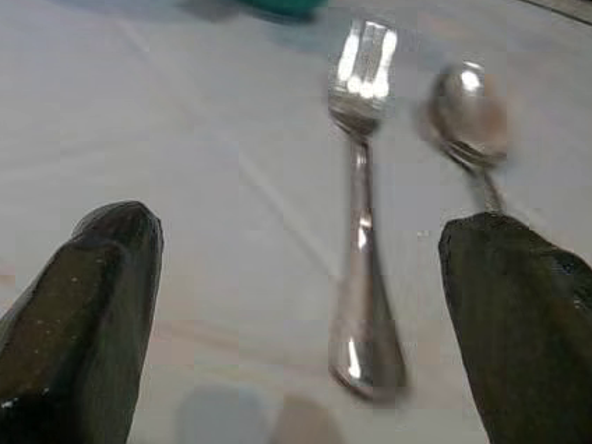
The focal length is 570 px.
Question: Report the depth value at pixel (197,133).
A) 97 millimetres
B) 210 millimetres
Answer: B) 210 millimetres

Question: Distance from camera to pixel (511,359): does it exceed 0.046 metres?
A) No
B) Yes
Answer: B) Yes

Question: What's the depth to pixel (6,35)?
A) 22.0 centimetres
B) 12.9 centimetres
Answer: A) 22.0 centimetres

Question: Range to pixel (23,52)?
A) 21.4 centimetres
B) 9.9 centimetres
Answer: A) 21.4 centimetres

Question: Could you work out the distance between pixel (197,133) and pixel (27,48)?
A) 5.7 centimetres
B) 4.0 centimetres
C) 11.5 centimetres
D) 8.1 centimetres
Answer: D) 8.1 centimetres

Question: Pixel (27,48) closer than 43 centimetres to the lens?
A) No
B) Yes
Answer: B) Yes

